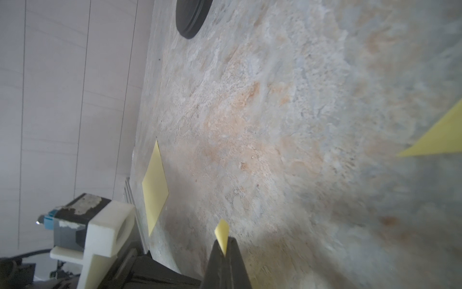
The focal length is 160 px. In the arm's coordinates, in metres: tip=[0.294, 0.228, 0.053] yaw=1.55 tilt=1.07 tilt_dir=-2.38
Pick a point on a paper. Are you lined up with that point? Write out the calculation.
Paper: at (223, 231)
Going straight down, the gripper lands at: (269, 234)
Offset right in the picture ≈ 0.001 m
Offset up in the picture ≈ 0.007 m
Picture right, in the arm's axes = (cos(yaw), sin(yaw)) = (cos(1.55), sin(1.55)) = (0.021, 1.000)
Picture up, in the arm's axes = (-sin(yaw), cos(yaw)) = (-1.000, 0.021)
Move = offset right × picture right + offset up × picture up = 0.001 × (0.021, 1.000) + 0.007 × (-1.000, 0.021) = (-0.007, 0.001) m
Target = tip + move = (0.294, 0.228) + (-0.007, 0.001) = (0.287, 0.229) m
Distance to move = √((-0.007)² + 0.001²) = 0.007 m
Lined up (within 0.02 m)? 0.007 < 0.02, so yes
